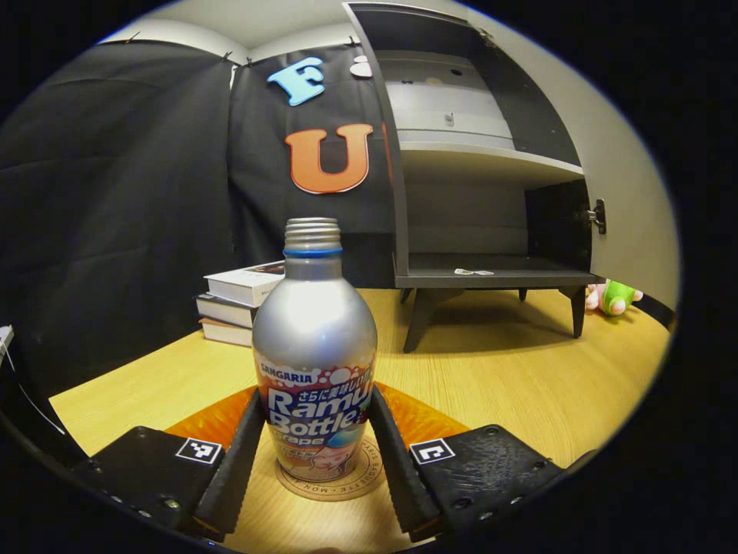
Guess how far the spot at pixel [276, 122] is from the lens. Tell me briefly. Roughly 70.1 cm.
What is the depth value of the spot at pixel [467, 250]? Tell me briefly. Estimated at 54.9 cm.
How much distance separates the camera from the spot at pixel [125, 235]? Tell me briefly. I'd estimate 42.9 cm.
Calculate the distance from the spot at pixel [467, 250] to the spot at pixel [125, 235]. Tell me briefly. The distance is about 92.1 cm.
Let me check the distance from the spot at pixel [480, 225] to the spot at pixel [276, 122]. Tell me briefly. It's about 80.0 cm.
